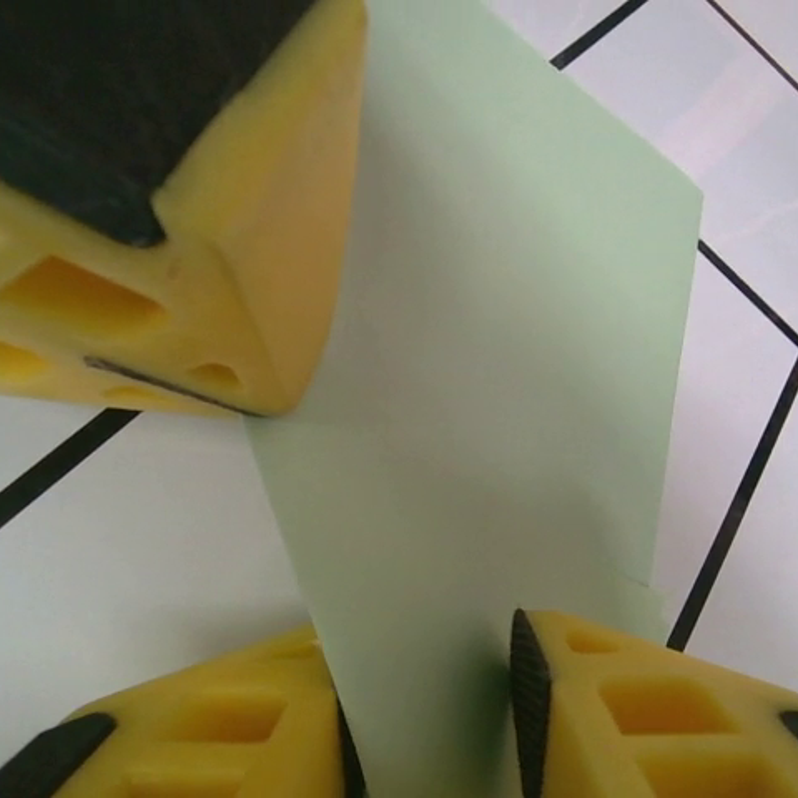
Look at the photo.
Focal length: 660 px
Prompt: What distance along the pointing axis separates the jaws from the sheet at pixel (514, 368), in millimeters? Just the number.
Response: 48

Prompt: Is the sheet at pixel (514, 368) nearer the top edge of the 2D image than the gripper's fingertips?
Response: yes

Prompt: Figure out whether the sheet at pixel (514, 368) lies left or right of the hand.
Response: right

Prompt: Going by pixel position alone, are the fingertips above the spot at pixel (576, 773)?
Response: yes

